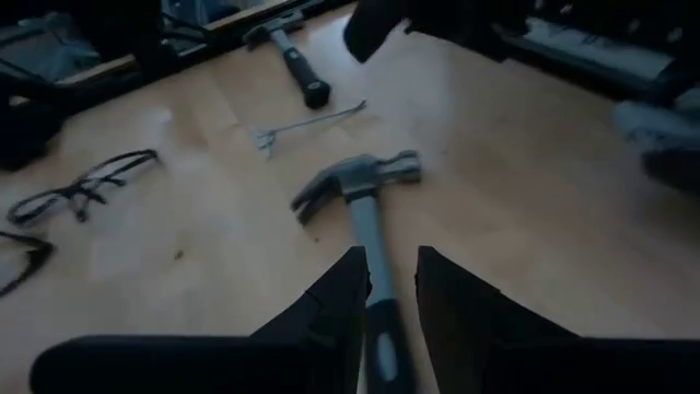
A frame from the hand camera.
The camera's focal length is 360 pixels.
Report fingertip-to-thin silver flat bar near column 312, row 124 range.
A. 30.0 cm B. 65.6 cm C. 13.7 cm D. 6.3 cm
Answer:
A
